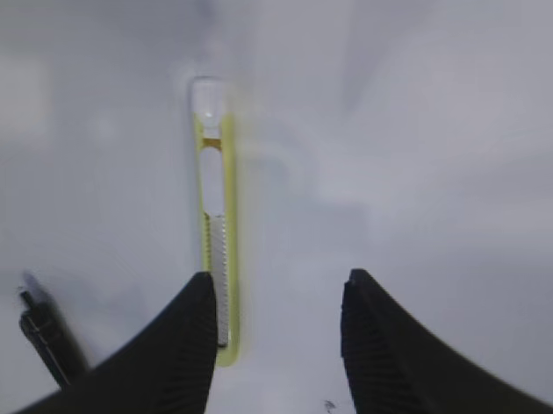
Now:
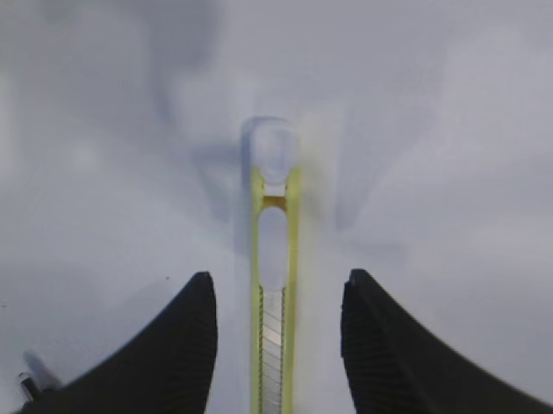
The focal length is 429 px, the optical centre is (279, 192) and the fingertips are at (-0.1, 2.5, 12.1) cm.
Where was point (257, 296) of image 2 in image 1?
[203, 222]
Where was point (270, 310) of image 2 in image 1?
[216, 233]
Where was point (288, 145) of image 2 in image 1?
[219, 97]
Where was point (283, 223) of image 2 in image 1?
[219, 160]
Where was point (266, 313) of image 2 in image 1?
[212, 236]
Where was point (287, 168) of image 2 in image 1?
[220, 116]
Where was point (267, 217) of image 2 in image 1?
[206, 156]
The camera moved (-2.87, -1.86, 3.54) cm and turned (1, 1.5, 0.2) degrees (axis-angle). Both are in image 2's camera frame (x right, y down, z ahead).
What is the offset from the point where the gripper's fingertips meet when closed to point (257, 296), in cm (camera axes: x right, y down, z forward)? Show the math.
Same point in image 1: (203, 222)
Lens distortion: small
With the camera's turn undone = (203, 222) rotated by (-1, -1.5, -0.2) degrees = (191, 230)
Shift in x = 191 - 257 = -66 px
Pixels from centre = 191 - 279 = -88 px
Depth = (focal length * move right - pixels from centre * move ahead) / shift = (429 * (-2.87) - (-88) * 3.54) / (-66) = (-1231.23 - (-311.52)) / (-66) = -919.71 / (-66) = 13.9 cm
Right of the camera = (x - centre x) * depth / focal length = (257 - 279) * 13.9 / 429 = -0.7 cm
Down from the camera = (y - centre y) * depth / focal length = (296 - 192) * 13.9 / 429 = 3.4 cm
From the fingertips = (right, down, depth) - fingertips = (-0.7, 3.4, 13.9) - (-0.1, 2.5, 12.1) = (-0.6, 0.9, 1.8) cm
Between the fingers? maybe
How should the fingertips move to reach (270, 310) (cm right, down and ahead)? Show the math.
Same point in image 1: (216, 233)
Lens distortion: small
With the camera's turn undone = (216, 233) rotated by (-1, -1.5, -0.2) degrees = (205, 241)
Shift in y = 241 - 310 = -69 px
Pixels from centre = 241 - 192 = 49 px
Depth = (focal length * move down - pixels from centre * move ahead) / shift = (429 * (-1.86) - 49 * 3.54) / (-69) = (-797.94 - 173.46) / (-69) = -971.4 / (-69) = 14.1 cm
Right of the camera = (x - centre x) * depth / focal length = (270 - 279) * 14.1 / 429 = -0.3 cm
Down from the camera = (y - centre y) * depth / focal length = (310 - 192) * 14.1 / 429 = 3.9 cm
From the fingertips = (right, down, depth) - fingertips = (-0.3, 3.9, 14.1) - (-0.1, 2.5, 12.1) = (-0.2, 1.4, 2.0) cm
Between the fingers? no
